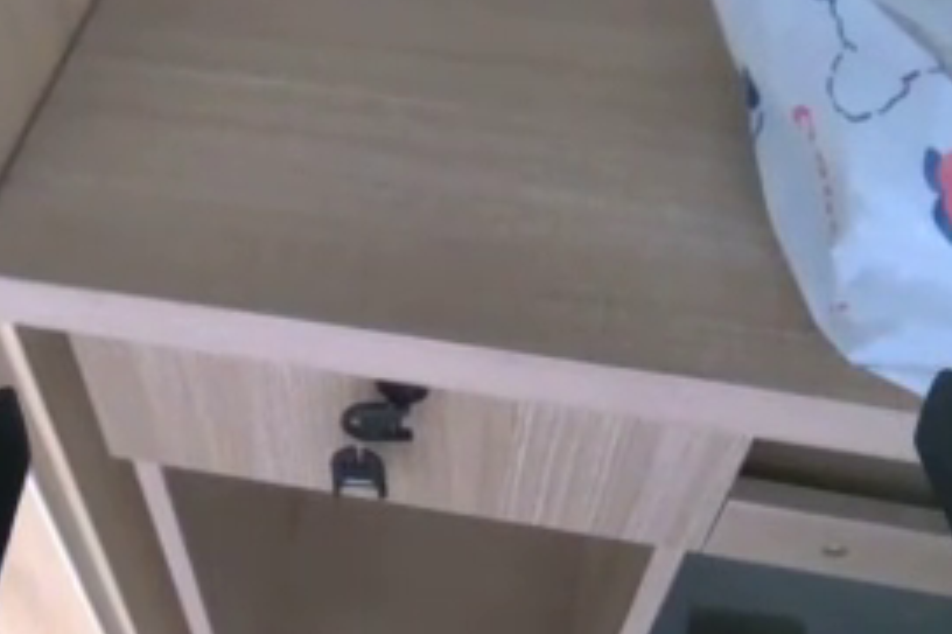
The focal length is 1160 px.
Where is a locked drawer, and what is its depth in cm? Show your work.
Pixel: (526, 464)
Opposite edges: (91, 391), (727, 494)
Apparent size = sqrt((727 - 91)**2 + (494 - 391)**2) = 644 px
Real size ~ 28.6 cm
Distance = focal length * real size / apparent size = 1160 * 28.6 / 644 = 51.5 cm
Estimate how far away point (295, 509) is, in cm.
103.0
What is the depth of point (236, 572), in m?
0.81
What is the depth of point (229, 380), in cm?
49.2
